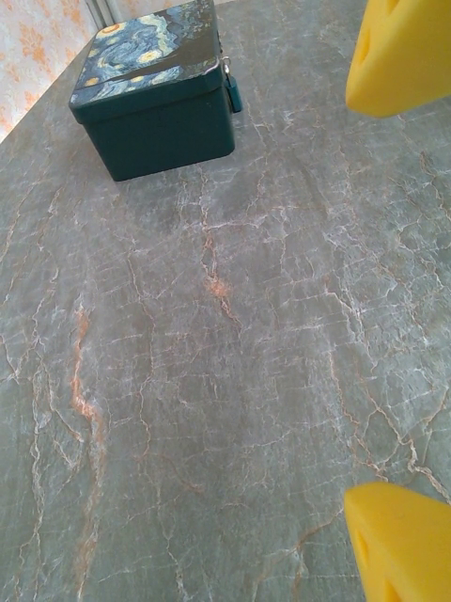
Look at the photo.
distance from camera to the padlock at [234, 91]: 0.367 m
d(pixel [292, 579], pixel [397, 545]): 0.107 m
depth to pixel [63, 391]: 0.234 m
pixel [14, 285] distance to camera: 0.304 m
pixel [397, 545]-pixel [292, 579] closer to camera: pixel [397, 545]
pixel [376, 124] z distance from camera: 0.316 m
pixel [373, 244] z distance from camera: 0.245 m
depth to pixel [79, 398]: 0.229 m
